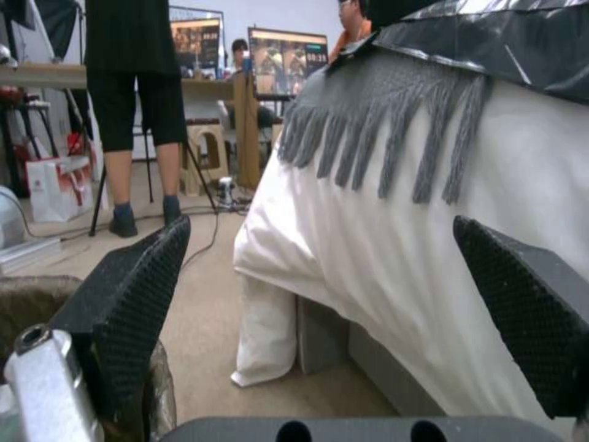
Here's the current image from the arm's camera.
Between point [359, 344] and point [426, 375], the one that comes first in depth is point [426, 375].
The range from the camera to point [421, 210] is 0.30m.
distance from point [62, 250] to point [426, 375] is roughly 1.70m
The distance between the camera and point [298, 46] comes out to 2.05m.
In this image, the depth of point [62, 250] is roughly 1.44m.
The camera is separated from point [194, 24] by 2.61m.
